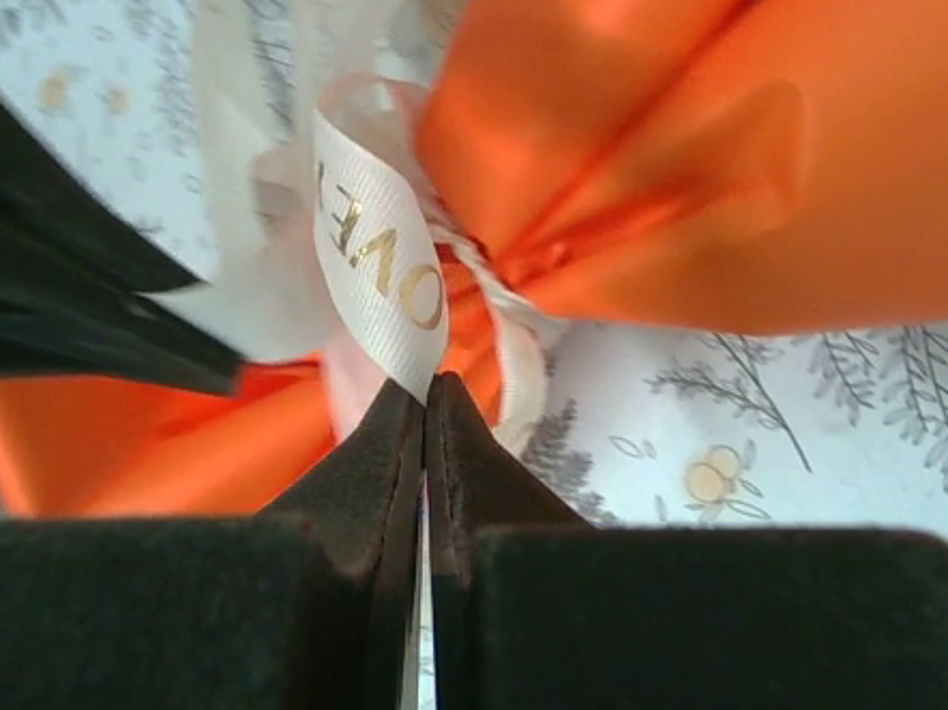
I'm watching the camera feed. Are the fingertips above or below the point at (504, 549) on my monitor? above
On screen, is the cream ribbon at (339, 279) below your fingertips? no
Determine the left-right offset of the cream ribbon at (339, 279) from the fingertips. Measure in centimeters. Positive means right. -1.4
